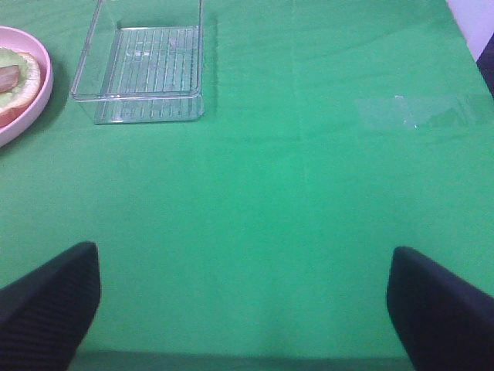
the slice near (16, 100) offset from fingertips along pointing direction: 32.7 cm.
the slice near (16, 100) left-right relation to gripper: Left.
